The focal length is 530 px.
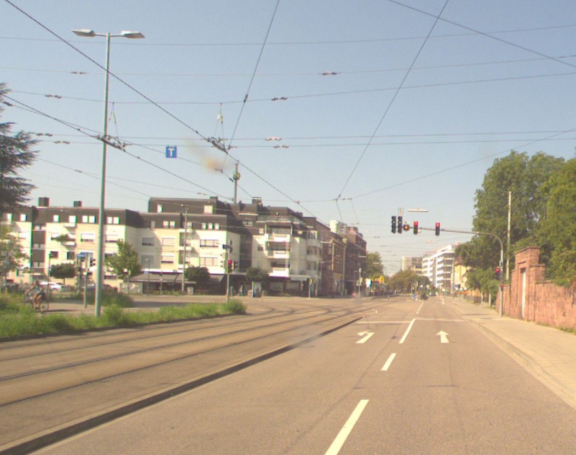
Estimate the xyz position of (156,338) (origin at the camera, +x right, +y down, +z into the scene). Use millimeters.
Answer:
(-3608, 3294, 17278)

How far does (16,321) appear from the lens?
54.9ft

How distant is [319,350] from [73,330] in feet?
25.6

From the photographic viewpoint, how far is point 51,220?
308 feet

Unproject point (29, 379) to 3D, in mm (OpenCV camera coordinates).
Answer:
(-3964, 2512, 10045)

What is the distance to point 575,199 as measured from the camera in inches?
1187

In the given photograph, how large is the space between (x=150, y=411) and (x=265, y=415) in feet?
5.13

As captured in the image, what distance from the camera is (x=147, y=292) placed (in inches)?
2862

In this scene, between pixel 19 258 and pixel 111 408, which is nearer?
pixel 111 408

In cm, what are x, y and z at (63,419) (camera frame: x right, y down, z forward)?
(-244, 222, 693)

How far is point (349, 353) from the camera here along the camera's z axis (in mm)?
13374

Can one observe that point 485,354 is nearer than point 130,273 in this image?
Yes

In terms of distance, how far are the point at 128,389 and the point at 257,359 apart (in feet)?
13.4

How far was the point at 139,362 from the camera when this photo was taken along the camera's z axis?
1180 cm

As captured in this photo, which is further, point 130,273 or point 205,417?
point 130,273

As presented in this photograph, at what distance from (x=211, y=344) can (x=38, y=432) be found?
8987 mm

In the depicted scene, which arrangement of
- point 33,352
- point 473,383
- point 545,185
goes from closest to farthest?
point 473,383
point 33,352
point 545,185

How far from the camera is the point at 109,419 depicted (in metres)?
7.20

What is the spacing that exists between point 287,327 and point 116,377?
12673 mm

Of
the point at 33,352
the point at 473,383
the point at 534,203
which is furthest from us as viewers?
the point at 534,203

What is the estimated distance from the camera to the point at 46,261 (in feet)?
307

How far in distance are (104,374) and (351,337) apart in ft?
32.1

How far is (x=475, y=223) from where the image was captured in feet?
145
